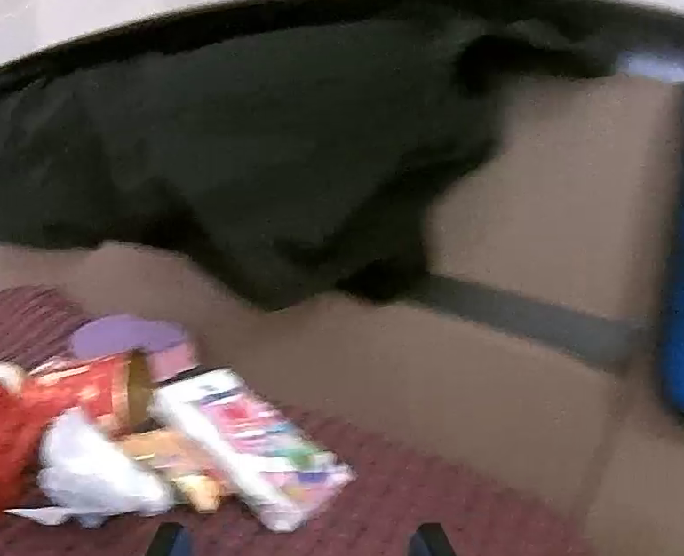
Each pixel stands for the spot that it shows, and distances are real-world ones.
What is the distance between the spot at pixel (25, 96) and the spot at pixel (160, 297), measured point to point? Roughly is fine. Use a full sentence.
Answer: The spot at pixel (160, 297) lies at a distance from the spot at pixel (25, 96) of about 253 mm.
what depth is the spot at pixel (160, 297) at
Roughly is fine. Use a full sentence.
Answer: The z-distance from the camera to the spot at pixel (160, 297) is 446 mm.
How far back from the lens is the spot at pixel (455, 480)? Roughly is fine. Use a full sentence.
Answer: Relative to the camera, the spot at pixel (455, 480) sits at a depth of 317 mm.
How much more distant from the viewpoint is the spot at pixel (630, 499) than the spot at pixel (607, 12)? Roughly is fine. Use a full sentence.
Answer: The depth gap between the spot at pixel (607, 12) and the farther spot at pixel (630, 499) is 56 mm.
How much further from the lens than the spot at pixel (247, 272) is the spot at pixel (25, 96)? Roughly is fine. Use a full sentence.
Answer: Along the depth axis, the spot at pixel (25, 96) lies beyond the spot at pixel (247, 272) by 143 mm.
